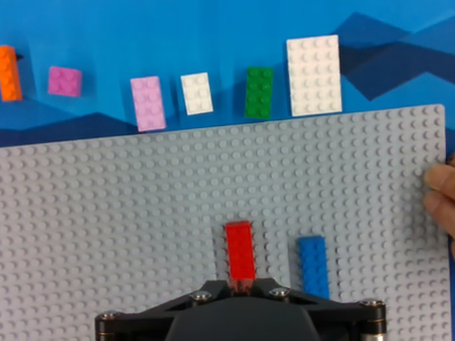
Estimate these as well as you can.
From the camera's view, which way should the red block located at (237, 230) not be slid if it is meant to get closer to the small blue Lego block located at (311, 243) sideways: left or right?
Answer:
left
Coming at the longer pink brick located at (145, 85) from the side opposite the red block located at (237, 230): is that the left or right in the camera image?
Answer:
left
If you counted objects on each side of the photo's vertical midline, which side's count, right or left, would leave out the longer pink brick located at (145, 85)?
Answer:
right
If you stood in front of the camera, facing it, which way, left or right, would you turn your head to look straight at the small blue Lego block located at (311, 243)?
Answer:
left
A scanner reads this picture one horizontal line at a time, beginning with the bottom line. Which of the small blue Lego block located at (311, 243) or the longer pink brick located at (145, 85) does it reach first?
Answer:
the small blue Lego block
